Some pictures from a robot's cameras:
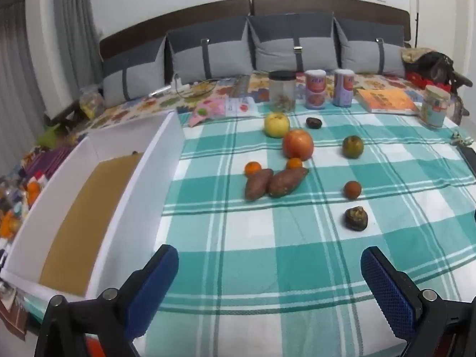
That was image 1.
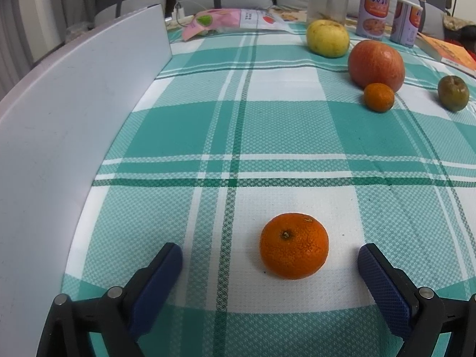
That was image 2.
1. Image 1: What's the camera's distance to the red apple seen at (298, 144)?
Looks like 43.6 cm.
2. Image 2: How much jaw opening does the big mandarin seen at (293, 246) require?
My estimate is 3.2 cm.
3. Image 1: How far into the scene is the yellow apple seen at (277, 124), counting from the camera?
Maybe 51.7 cm.
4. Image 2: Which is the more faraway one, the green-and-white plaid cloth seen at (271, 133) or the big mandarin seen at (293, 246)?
The green-and-white plaid cloth is further away.
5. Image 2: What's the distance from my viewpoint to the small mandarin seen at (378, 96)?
Looks like 17.7 cm.
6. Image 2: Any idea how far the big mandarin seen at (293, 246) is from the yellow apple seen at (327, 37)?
Roughly 28.4 cm.
